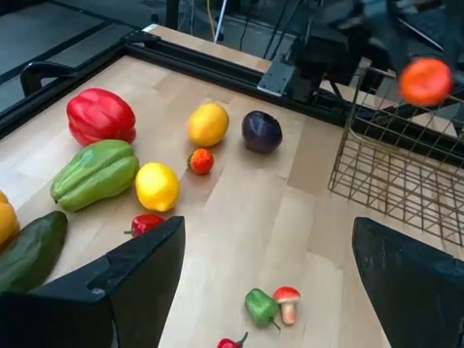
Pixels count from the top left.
Query: Taking image rows numbered from the top, is the row of the yellow fruit near (208, 120) minus the row of the green pepper near (263, 307) negative or positive?
Result: Negative.
Query: Of the green pepper near (263, 307) and the yellow fruit near (208, 120), is the yellow fruit near (208, 120) the one that isn't nearer the camera?
Result: Yes.
Query: To stretch a string straight from the camera to one object, which needs the shorter string, the green pepper near (263, 307) or the yellow fruit near (208, 120)?
Result: The green pepper.
